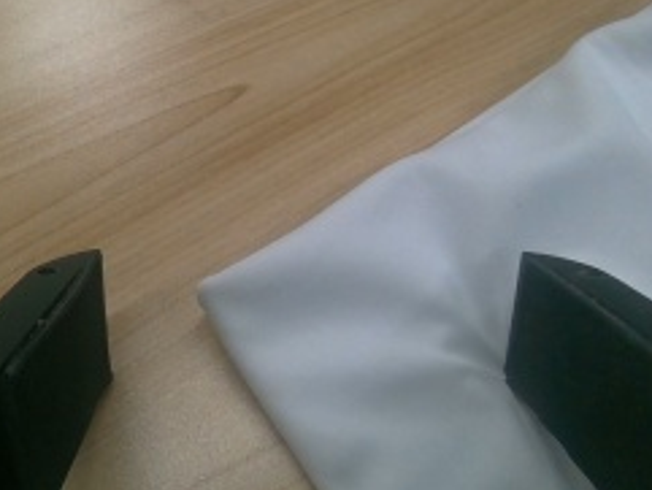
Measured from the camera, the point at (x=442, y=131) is 0.139 m away.
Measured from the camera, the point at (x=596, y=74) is 0.141 m away.
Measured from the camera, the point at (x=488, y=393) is 0.095 m away.
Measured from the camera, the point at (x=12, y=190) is 0.116 m away.
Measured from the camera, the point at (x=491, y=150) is 0.123 m away.
